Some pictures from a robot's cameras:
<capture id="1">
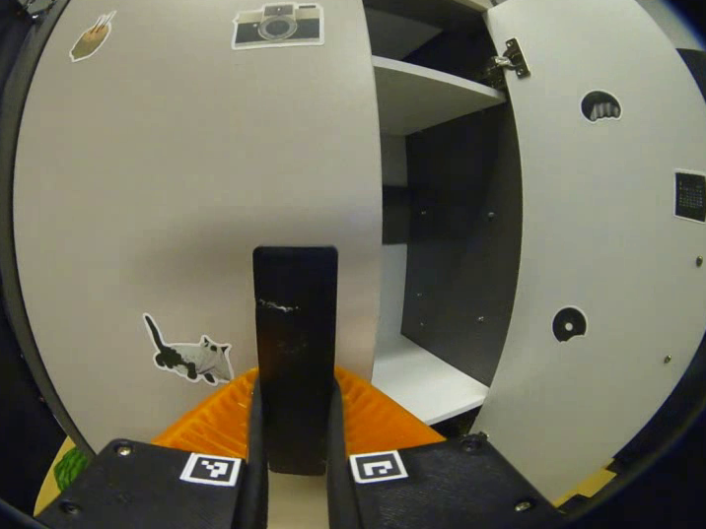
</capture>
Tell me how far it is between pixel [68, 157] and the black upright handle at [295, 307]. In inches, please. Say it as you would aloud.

Seven inches

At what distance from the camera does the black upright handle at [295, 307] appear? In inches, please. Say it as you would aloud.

Four inches

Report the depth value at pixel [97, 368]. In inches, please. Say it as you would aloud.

Six inches

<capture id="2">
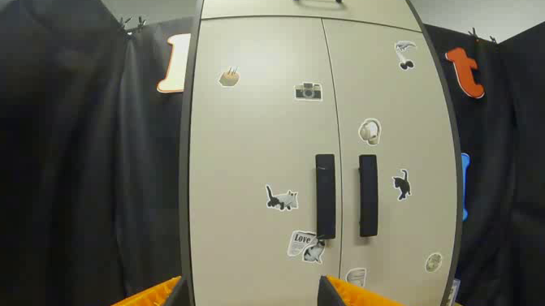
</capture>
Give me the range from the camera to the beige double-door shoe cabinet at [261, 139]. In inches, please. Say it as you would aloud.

Sixteen inches

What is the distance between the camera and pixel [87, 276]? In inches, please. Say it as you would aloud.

Twenty-two inches

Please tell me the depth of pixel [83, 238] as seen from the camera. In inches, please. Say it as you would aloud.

Twenty-three inches

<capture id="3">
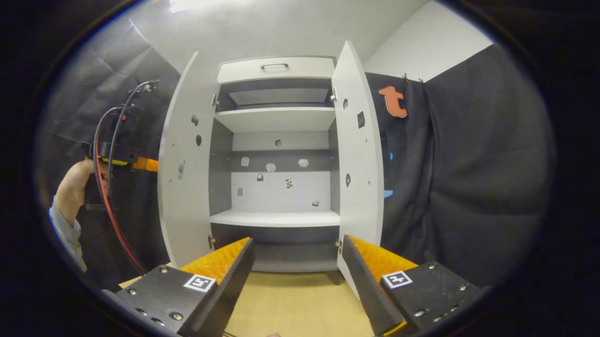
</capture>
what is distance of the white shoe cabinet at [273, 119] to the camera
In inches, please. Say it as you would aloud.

Twenty-five inches

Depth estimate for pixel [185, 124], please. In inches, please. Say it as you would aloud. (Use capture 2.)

Sixteen inches

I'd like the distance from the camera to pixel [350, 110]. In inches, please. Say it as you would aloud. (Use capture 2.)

Sixteen inches

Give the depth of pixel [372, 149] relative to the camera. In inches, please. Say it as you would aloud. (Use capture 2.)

Sixteen inches

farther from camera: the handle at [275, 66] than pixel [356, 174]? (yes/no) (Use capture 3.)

Yes

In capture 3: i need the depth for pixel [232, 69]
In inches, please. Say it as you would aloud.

Twenty-one inches

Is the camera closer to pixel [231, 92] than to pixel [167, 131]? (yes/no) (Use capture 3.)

No

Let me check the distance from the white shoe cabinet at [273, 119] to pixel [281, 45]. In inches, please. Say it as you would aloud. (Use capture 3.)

Seventy-nine inches

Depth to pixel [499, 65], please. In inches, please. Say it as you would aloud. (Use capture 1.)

Eleven inches

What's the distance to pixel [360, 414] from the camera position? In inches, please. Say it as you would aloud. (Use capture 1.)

Four inches

